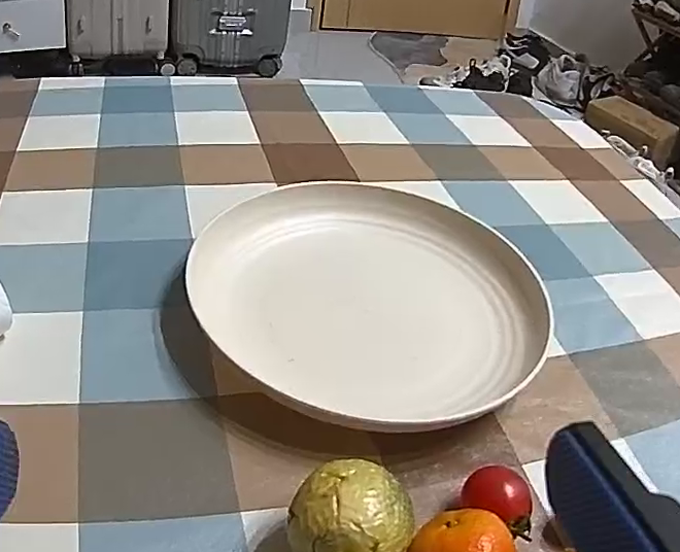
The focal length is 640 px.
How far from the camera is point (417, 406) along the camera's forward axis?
0.352 m

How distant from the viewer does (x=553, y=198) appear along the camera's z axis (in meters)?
0.595

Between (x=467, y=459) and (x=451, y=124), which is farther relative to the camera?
(x=451, y=124)

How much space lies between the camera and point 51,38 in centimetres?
191.4

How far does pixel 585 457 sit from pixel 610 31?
3.303m

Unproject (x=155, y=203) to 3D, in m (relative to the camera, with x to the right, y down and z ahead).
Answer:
(-0.145, -0.057, 0.483)

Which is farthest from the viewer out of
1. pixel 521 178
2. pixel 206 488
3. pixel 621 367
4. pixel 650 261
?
pixel 521 178

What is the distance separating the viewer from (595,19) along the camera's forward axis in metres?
2.946

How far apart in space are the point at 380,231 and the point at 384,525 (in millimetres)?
269

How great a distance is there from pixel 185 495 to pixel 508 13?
12.163ft

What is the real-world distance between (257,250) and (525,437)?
0.215m

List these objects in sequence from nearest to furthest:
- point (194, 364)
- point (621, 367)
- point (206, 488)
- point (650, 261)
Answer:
point (206, 488), point (194, 364), point (621, 367), point (650, 261)

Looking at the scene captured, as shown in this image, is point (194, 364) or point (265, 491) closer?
point (265, 491)

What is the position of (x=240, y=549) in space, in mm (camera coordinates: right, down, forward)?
(-43, 126, 270)

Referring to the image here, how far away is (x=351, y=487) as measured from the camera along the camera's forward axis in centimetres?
24.4

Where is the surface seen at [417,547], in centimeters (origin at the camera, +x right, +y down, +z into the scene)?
(3.4, 11.3, 24.7)

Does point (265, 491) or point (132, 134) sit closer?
point (265, 491)

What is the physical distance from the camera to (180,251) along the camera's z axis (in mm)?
440

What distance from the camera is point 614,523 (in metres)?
0.089

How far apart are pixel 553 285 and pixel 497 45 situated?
131.86 inches

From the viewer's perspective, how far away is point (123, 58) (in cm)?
204.5

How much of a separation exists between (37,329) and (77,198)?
15.4 cm

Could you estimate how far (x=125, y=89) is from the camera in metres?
0.652
